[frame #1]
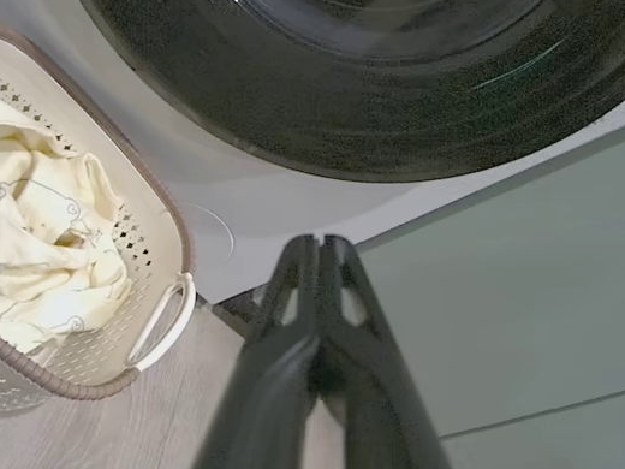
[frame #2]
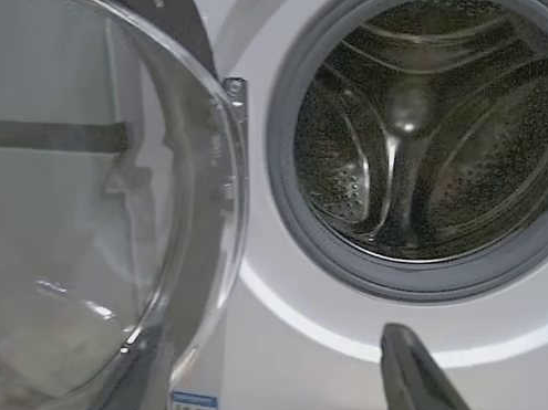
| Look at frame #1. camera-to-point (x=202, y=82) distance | 0.456m. |
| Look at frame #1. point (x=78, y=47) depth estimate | 0.495m. |
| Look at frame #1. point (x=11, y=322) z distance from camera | 0.453m. |
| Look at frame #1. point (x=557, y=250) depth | 0.590m. |
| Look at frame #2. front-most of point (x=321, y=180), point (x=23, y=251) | Point (x=23, y=251). |
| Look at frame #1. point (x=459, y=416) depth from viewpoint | 0.868m. |
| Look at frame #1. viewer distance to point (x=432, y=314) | 0.694m. |
